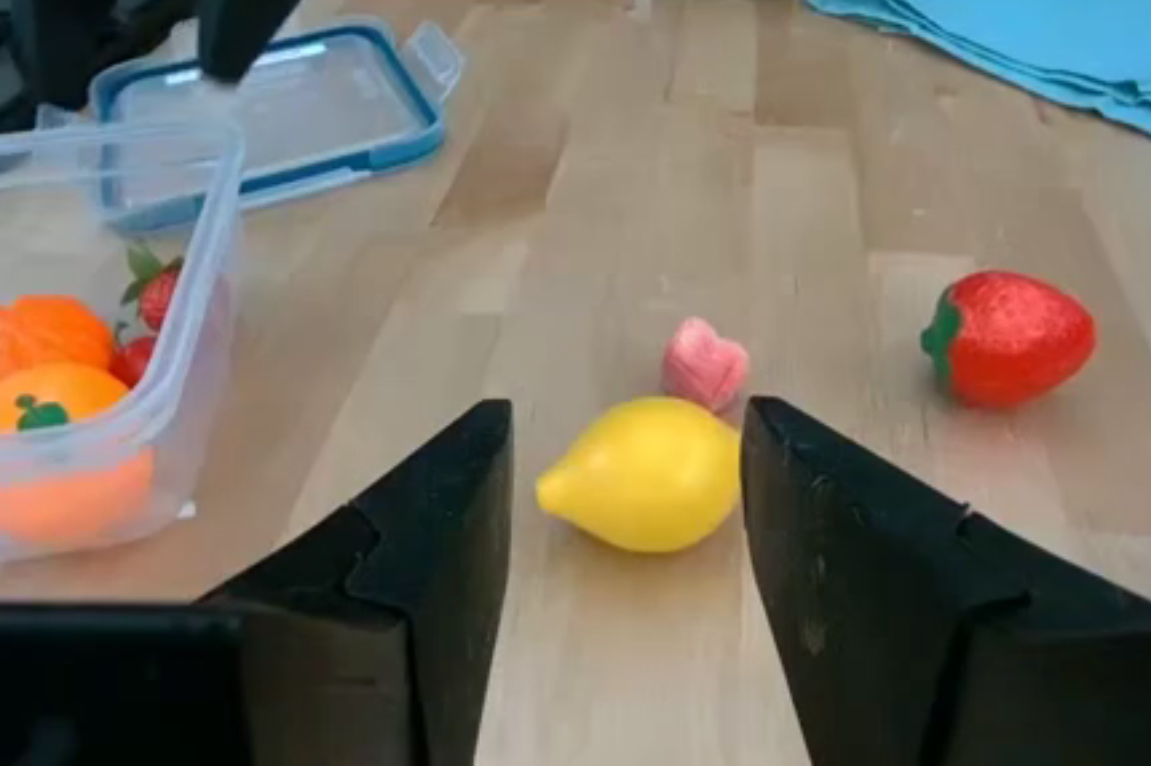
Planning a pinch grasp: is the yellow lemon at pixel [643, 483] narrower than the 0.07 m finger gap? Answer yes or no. Yes
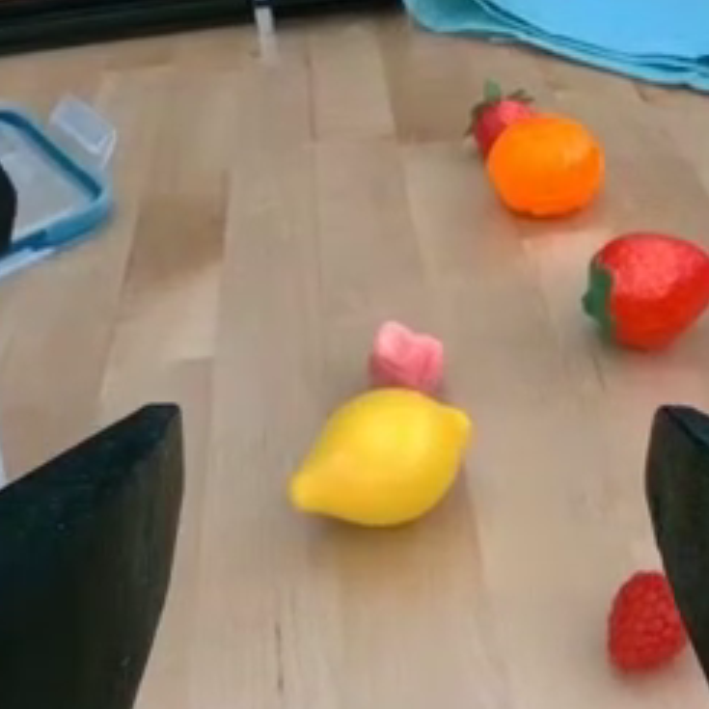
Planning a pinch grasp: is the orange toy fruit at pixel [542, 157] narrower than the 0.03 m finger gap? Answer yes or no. No
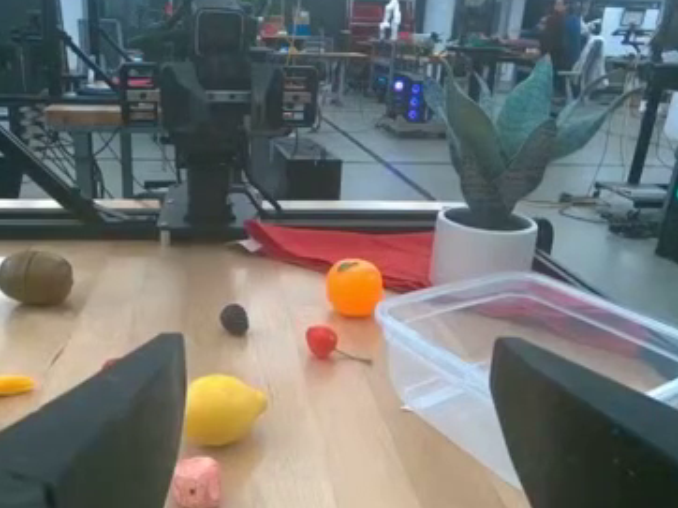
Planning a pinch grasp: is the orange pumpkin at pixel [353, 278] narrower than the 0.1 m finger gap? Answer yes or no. Yes
